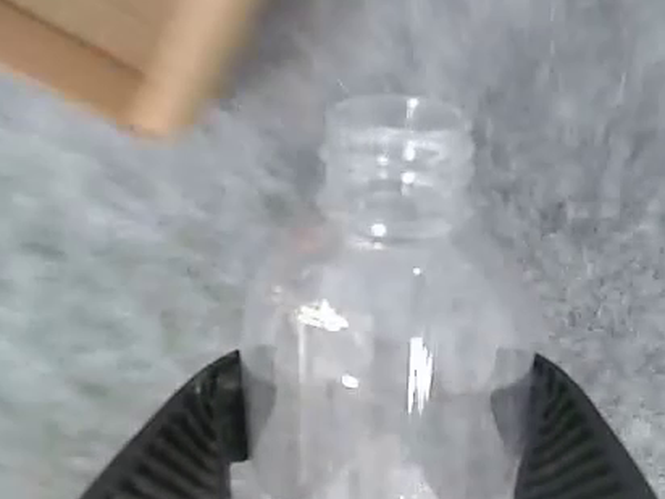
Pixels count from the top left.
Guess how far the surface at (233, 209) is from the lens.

approx. 0.186 m

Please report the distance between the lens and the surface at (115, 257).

approx. 0.190 m

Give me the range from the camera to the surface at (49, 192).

approx. 0.186 m

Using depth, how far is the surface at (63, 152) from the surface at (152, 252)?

approx. 0.031 m

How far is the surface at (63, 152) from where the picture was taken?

approx. 0.183 m

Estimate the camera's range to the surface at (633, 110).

approx. 0.175 m

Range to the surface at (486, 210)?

approx. 0.184 m

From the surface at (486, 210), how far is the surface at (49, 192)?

approx. 0.108 m

